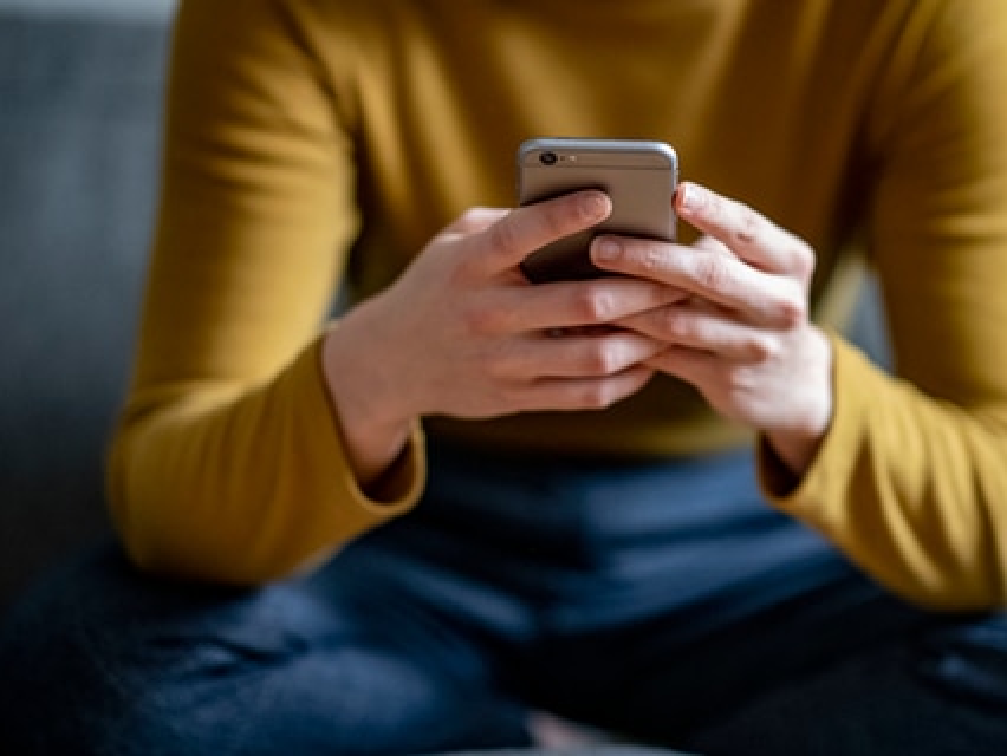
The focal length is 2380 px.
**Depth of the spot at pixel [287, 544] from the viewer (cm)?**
About 118.4 cm

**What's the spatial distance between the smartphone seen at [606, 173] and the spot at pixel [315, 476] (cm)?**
About 24.7 cm

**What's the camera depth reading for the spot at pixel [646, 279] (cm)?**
About 104.9 cm

